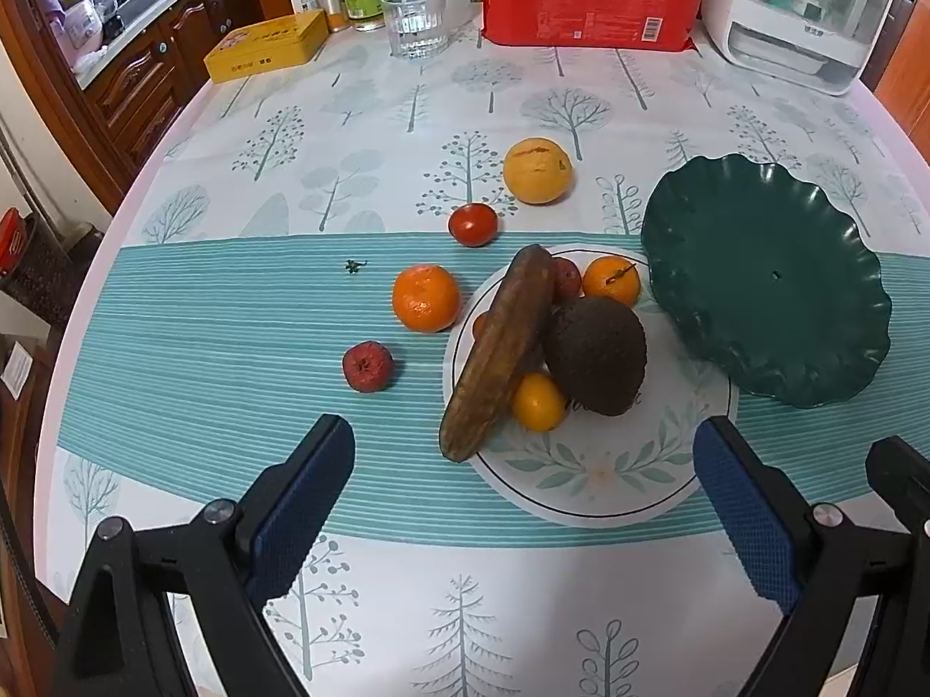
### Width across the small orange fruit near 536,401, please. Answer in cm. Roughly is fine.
Probably around 3 cm.

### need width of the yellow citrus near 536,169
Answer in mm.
That'd be about 56 mm.

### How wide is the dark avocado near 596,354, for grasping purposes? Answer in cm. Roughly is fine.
I'd say 6 cm.

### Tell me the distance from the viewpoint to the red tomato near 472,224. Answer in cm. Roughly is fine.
Its depth is about 32 cm.

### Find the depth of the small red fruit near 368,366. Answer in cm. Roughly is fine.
Its depth is about 26 cm.

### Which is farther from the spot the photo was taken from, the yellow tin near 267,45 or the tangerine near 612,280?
It's the yellow tin.

